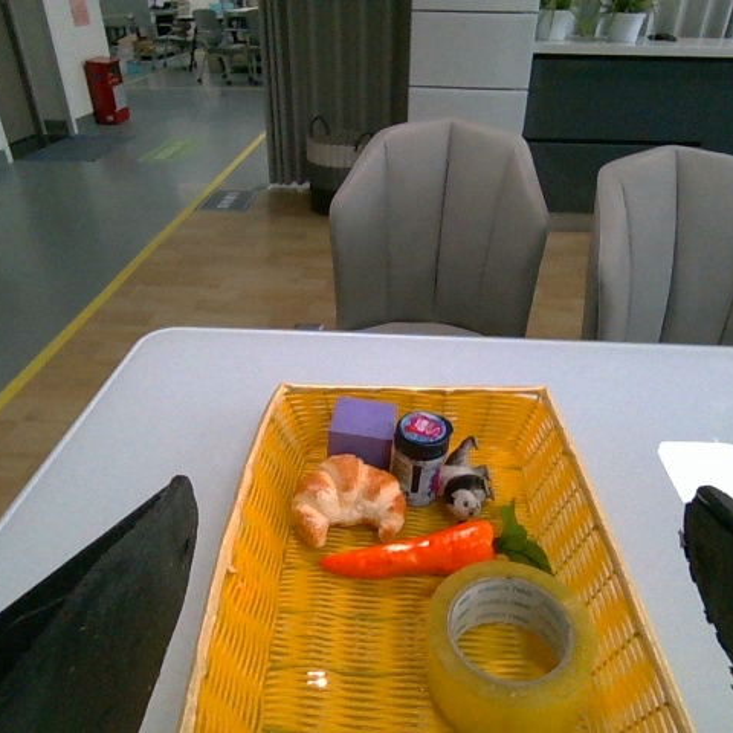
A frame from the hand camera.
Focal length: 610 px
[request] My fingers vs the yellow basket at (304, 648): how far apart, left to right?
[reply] 63 mm left.
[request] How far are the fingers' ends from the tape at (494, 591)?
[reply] 374 mm.
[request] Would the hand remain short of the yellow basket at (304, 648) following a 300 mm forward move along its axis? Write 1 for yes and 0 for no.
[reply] 0
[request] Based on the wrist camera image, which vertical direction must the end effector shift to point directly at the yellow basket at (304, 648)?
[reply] Down.
